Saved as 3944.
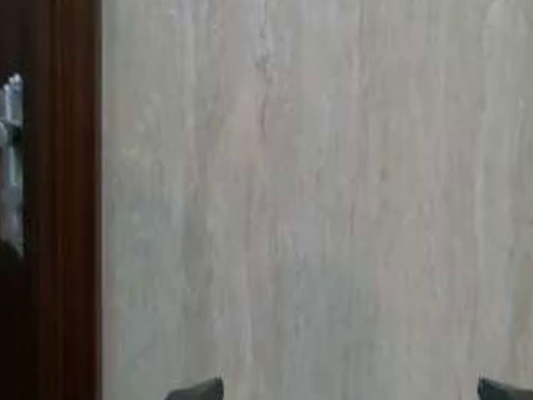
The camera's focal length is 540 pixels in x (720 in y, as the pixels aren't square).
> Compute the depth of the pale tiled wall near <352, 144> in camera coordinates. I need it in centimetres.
50.8
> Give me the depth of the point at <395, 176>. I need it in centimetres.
50.8
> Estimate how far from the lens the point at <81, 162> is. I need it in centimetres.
49.3
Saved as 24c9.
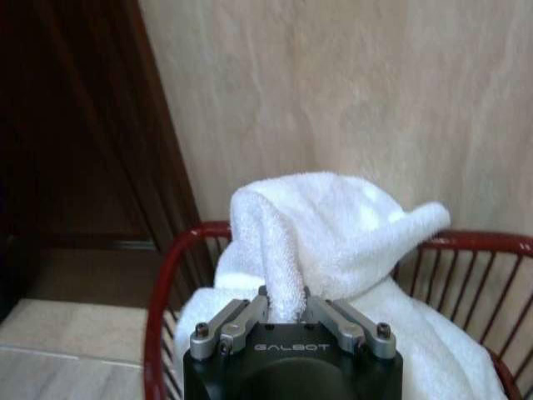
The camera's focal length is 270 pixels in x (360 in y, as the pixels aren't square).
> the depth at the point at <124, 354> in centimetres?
66.4
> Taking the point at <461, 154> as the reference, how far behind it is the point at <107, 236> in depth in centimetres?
32.3
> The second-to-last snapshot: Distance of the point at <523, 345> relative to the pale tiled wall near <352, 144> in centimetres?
23.5
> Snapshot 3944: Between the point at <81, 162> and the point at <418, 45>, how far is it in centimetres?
32.5
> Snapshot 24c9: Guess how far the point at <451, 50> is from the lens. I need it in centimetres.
21.7
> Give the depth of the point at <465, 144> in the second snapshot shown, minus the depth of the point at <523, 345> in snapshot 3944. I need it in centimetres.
-26.4
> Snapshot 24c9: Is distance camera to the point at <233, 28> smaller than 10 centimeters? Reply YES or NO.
NO
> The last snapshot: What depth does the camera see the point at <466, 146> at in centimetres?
24.9
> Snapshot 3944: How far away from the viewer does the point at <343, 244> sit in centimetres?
51.1
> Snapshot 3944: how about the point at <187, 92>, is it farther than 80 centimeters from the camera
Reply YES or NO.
NO
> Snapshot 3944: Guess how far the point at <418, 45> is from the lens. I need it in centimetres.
50.4
